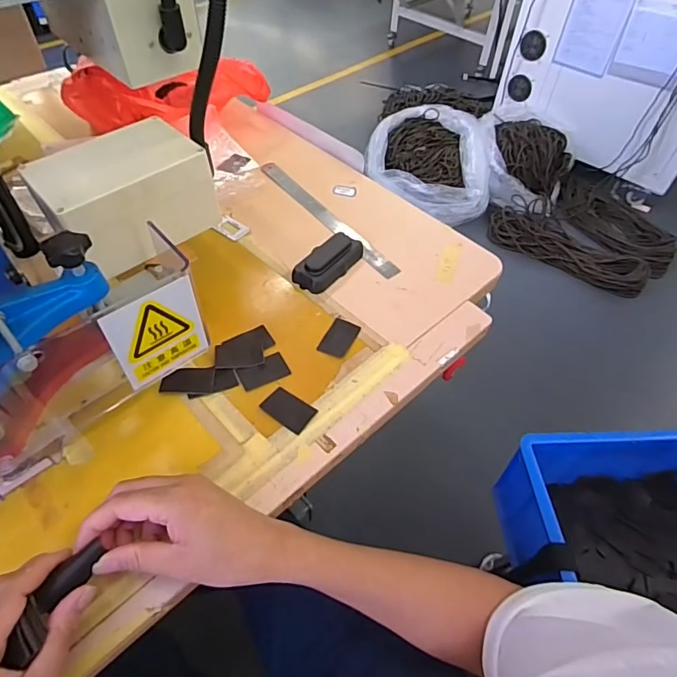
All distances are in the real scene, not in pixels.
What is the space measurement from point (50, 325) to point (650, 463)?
0.883 meters

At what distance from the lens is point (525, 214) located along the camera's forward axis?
1.974 m

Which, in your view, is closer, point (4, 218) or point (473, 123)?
point (4, 218)

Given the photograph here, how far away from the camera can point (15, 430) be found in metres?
0.375

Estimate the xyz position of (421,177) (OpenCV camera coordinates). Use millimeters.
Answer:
(345, -670, 1960)

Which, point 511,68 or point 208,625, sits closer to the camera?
point 208,625

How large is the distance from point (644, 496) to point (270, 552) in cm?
63.0

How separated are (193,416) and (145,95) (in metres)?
0.547

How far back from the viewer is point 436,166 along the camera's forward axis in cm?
198.3

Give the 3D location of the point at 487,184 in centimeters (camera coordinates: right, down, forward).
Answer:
(61.0, -63.0, 191.9)

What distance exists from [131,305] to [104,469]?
0.180 metres

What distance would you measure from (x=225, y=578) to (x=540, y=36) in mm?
2340

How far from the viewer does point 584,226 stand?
2009 millimetres

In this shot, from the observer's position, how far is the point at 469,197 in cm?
193.0

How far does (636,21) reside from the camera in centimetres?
174.4

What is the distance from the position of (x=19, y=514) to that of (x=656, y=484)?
0.854 metres

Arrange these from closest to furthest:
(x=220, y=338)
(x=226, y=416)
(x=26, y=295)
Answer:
(x=26, y=295) → (x=226, y=416) → (x=220, y=338)

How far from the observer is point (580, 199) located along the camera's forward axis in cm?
205.7

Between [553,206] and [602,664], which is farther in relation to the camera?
[553,206]

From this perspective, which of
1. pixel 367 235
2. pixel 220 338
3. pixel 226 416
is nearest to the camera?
pixel 226 416

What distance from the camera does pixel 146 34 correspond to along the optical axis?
515mm

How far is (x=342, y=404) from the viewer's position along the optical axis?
51.0 centimetres

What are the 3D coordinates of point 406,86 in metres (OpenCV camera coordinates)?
(0.342, -1.262, 2.356)
